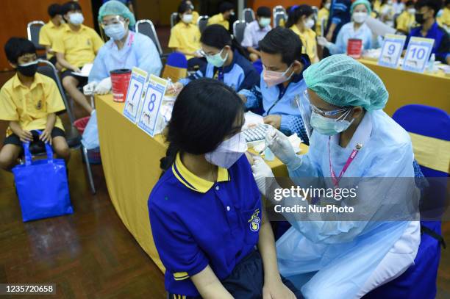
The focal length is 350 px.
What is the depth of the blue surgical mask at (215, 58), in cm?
237.9
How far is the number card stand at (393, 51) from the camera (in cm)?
335.9
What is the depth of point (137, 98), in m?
1.928
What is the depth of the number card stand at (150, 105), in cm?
172.5
